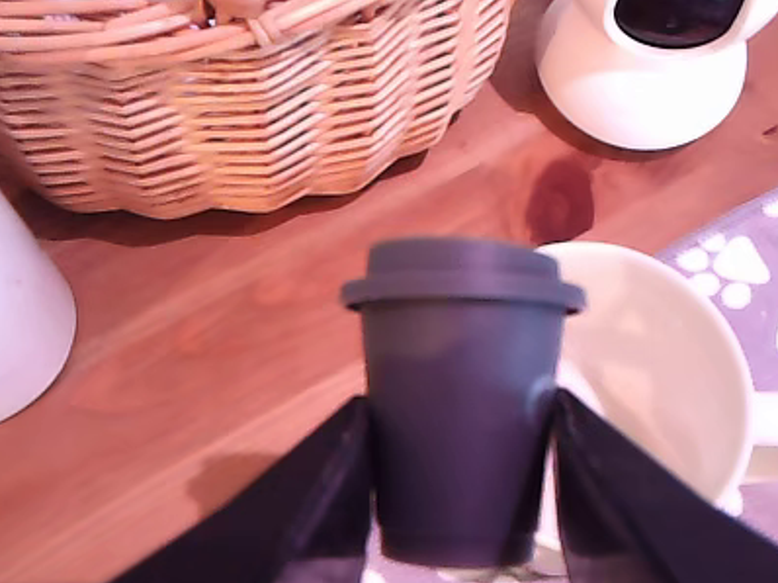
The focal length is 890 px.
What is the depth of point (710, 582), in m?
0.079
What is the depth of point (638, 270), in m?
0.245
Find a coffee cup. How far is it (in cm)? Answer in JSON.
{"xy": [681, 357], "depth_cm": 24.6}
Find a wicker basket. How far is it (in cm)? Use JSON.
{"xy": [282, 81], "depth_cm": 25.5}
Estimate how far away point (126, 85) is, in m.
0.243
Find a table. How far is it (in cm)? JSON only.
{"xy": [282, 315], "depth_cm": 32.0}
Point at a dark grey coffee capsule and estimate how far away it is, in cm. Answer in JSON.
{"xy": [460, 382], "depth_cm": 11.1}
